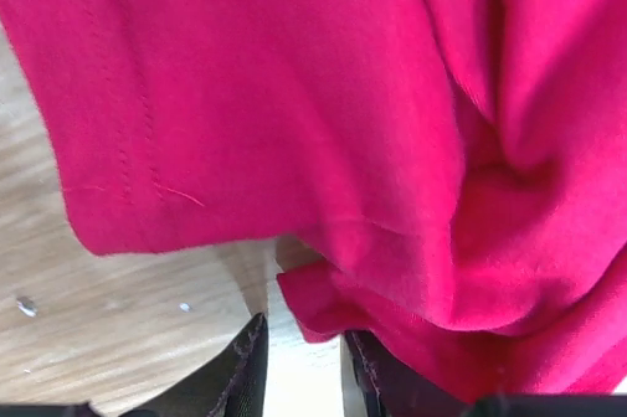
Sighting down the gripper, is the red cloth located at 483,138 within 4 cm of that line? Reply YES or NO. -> NO.
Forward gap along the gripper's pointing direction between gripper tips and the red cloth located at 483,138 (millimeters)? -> 13 mm.
